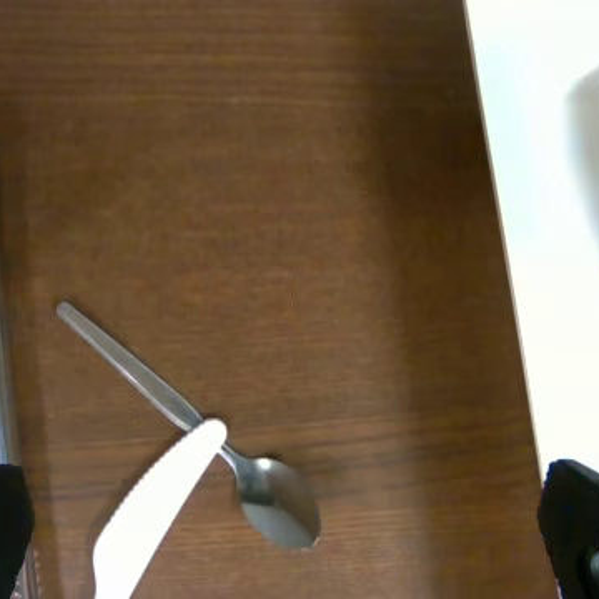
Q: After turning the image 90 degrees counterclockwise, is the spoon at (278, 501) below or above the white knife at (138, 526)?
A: above
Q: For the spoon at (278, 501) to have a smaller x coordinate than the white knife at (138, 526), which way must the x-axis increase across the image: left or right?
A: left
